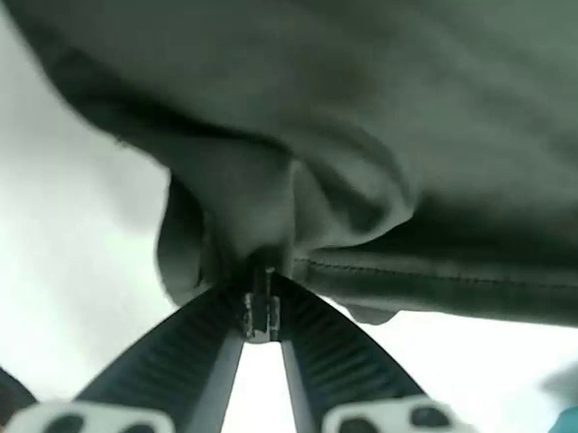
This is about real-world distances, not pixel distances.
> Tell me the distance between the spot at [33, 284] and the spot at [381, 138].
6.2 inches
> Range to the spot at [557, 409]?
8.3 inches
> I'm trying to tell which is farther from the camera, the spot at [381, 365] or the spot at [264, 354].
the spot at [264, 354]
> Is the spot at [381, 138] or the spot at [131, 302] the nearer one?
the spot at [381, 138]
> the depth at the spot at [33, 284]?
7.5 inches
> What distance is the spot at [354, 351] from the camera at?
3.8 inches
